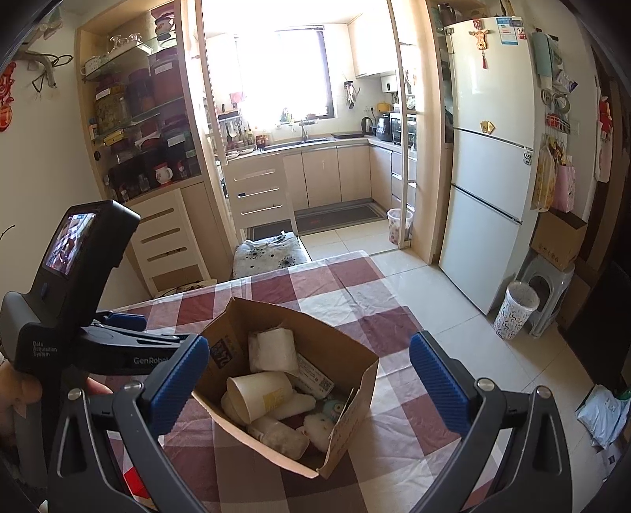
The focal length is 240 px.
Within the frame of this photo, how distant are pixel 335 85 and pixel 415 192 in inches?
73.01

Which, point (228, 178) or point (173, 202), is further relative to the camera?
point (228, 178)

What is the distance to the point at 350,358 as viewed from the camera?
0.282 metres

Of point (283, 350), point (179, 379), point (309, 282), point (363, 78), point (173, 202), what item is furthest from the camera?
point (363, 78)

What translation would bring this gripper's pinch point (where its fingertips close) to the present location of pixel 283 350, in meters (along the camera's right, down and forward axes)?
(-0.036, 0.078, 0.179)

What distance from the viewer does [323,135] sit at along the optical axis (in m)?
2.626

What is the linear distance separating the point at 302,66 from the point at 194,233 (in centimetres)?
247.4

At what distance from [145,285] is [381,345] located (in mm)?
1470

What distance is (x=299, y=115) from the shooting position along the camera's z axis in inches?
99.86

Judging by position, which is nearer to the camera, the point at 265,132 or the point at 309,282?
the point at 309,282

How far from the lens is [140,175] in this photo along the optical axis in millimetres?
1006

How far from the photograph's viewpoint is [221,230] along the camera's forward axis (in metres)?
1.244

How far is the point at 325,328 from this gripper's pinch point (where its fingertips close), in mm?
170

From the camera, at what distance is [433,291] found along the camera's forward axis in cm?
147.9

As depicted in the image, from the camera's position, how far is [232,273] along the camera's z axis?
1192 millimetres

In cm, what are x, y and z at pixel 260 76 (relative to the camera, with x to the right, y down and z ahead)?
(-57.2, -216.6, 215.5)

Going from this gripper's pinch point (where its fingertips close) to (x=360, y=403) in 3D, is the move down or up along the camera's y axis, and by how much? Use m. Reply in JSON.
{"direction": "down", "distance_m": 0.129}

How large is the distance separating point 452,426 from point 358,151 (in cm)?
266.2

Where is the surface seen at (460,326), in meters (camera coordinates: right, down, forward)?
(0.892, 0.373, 1.208)

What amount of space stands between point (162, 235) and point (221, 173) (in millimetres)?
544

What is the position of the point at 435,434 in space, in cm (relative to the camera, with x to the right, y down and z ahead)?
(19.5, 26.5, 26.9)

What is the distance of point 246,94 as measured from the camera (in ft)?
7.342

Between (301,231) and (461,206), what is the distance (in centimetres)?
149.3

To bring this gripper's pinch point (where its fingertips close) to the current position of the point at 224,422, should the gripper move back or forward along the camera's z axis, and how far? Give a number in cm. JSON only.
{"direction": "forward", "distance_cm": 7.3}

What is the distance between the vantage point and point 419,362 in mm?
102

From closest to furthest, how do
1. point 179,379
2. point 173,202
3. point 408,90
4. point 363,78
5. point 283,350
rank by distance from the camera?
point 179,379 → point 283,350 → point 173,202 → point 408,90 → point 363,78

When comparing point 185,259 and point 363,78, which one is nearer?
point 185,259
